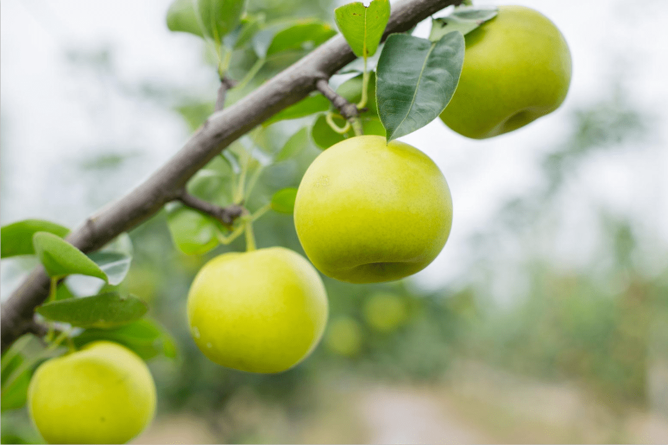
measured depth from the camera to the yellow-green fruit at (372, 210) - 28.0 cm
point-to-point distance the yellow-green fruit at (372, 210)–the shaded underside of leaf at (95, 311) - 20.2 cm
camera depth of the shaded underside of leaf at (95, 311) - 37.4 cm
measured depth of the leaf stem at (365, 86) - 32.8 cm
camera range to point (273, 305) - 36.1 cm
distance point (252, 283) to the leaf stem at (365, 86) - 13.6 cm
